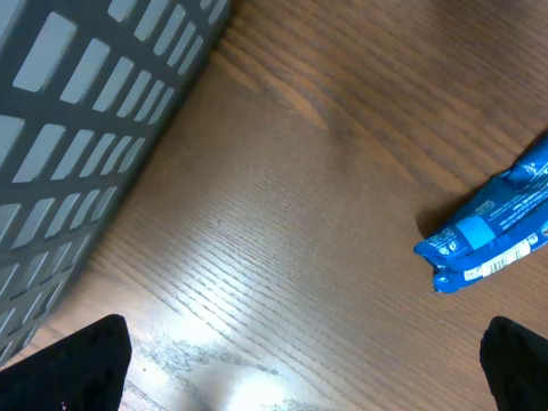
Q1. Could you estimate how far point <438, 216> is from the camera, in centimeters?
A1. Its depth is about 27.3cm.

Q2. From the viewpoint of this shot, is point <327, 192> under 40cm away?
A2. Yes

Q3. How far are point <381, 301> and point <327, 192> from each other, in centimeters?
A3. roughly 9.5cm

